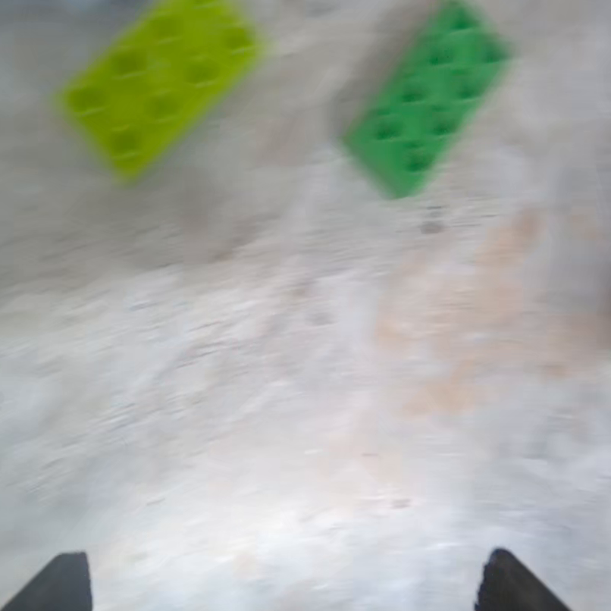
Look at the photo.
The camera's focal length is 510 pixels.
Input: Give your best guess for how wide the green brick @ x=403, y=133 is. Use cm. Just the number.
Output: 3.2
